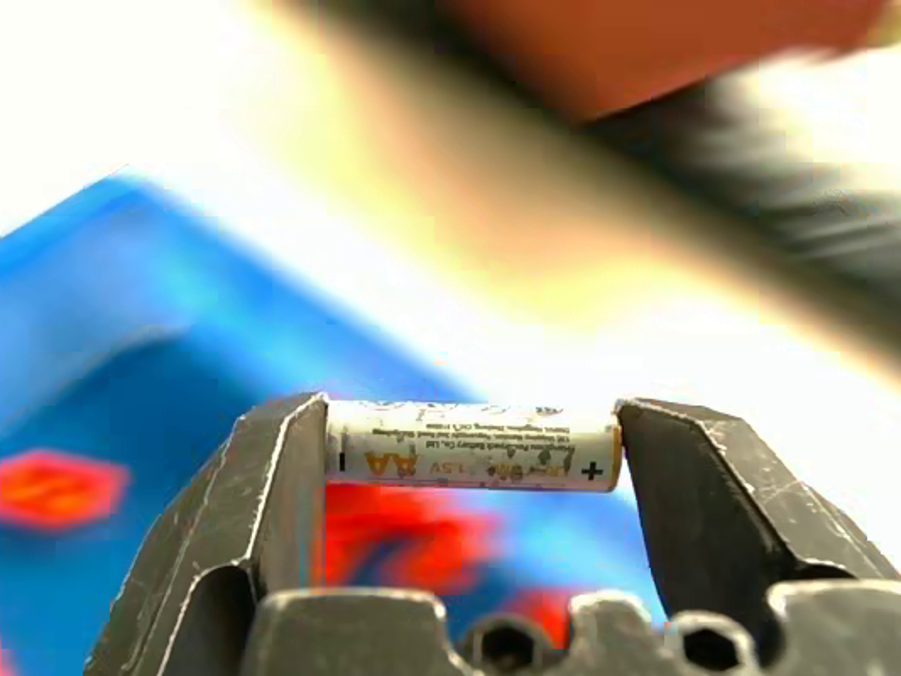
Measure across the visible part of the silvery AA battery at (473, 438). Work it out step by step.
True span ≈ 1.3 cm
Edge pixels: (472, 486), (474, 404)
Span in pixels = √((474 − 472)² + (486 − 404)²) = 82 px
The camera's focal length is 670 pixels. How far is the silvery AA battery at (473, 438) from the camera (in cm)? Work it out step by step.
Depth = focal length × true span / span in pixels = 670 × 1.3 / 82 = 10.6 cm
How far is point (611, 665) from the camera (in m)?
0.05
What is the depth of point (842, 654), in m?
0.05
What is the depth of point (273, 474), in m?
0.07
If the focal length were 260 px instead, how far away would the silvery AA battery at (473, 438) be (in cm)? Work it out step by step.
Depth = focal length × true span / span in pixels = 260 × 1.3 / 82 = 4.1 cm
